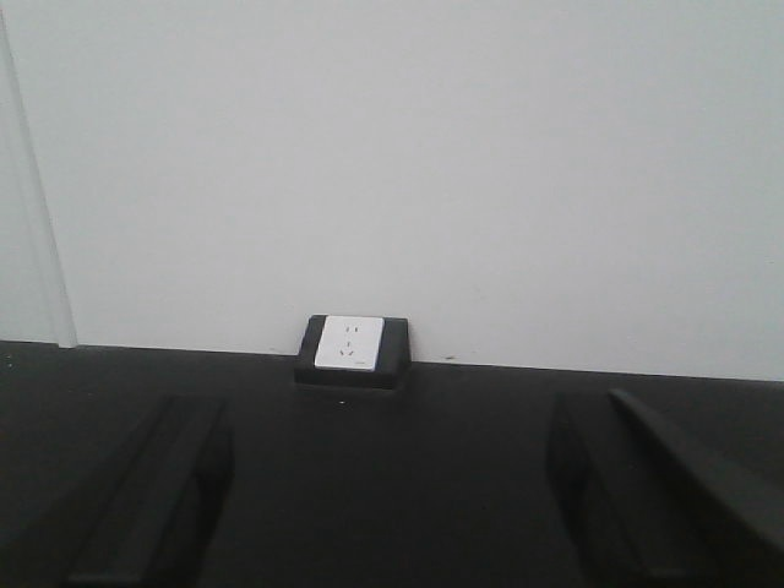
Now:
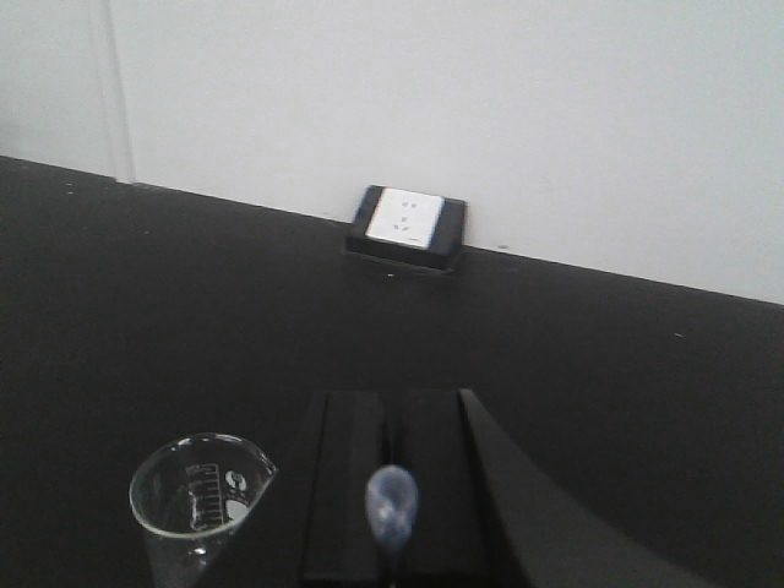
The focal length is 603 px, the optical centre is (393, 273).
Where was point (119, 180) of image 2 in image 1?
[61, 346]
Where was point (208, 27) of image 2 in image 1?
[140, 190]
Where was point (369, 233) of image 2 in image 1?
[317, 363]
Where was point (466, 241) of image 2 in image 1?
[413, 357]
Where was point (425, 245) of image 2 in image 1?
[372, 367]
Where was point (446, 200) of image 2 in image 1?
[386, 319]
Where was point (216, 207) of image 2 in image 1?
[161, 359]
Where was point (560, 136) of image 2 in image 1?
[482, 247]
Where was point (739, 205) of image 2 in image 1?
[658, 288]
